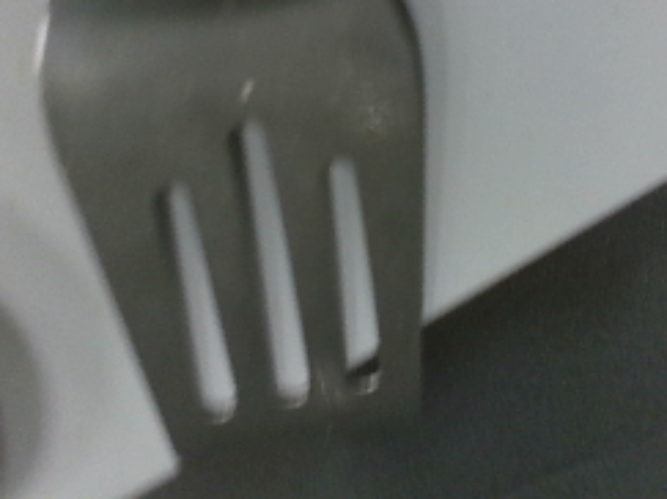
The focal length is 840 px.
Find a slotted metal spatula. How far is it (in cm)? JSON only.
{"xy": [201, 50], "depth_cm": 7.9}
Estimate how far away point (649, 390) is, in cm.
26.9
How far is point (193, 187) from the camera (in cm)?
9.0
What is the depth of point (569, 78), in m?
0.11
